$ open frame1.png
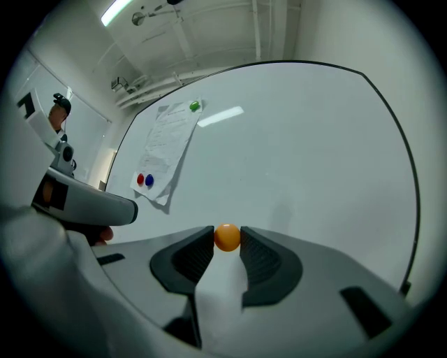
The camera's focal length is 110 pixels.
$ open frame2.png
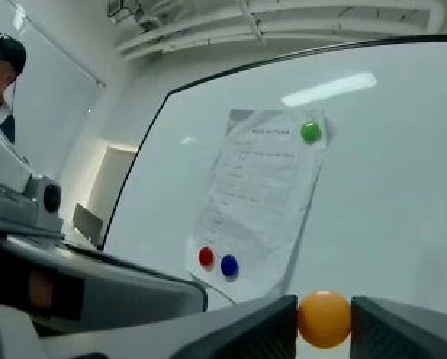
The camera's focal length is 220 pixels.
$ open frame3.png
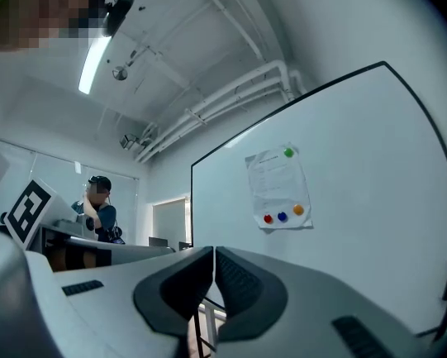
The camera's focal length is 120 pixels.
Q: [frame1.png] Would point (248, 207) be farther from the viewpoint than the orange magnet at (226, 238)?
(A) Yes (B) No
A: (A)
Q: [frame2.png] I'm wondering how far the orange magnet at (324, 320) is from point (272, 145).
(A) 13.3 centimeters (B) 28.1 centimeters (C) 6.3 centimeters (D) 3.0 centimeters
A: (B)
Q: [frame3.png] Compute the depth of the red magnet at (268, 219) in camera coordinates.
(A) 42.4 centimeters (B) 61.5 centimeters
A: (A)
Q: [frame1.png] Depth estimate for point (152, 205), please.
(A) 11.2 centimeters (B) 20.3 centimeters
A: (B)
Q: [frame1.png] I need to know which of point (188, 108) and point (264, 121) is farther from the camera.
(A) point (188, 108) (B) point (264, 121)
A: (A)
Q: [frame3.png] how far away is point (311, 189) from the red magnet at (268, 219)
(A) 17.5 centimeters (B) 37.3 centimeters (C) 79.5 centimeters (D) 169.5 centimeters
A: (A)
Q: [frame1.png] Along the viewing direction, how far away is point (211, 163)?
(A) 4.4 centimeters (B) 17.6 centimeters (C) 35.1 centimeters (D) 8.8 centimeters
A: (B)
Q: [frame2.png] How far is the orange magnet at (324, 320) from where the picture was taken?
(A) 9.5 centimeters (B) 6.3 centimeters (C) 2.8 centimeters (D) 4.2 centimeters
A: (A)
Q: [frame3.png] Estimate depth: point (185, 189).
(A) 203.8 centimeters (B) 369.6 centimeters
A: (A)
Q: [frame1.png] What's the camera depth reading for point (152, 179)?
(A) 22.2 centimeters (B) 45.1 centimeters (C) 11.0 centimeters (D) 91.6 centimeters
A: (A)
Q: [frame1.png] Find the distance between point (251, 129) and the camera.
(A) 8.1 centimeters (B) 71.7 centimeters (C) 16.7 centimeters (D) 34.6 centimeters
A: (C)
